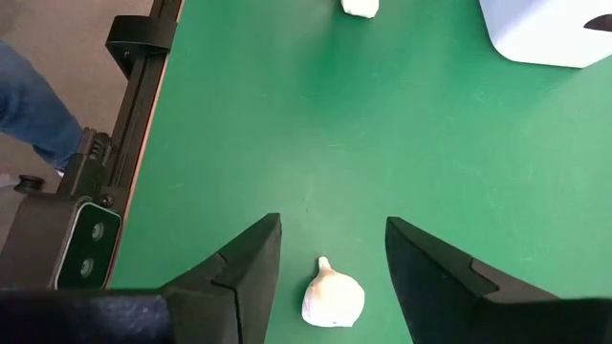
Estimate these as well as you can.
Prompt: How far ahead of the fingertips is the whitish garlic bulb at column 335, row 297, measured along the gripper's pointing direction?
Response: 0.040 m

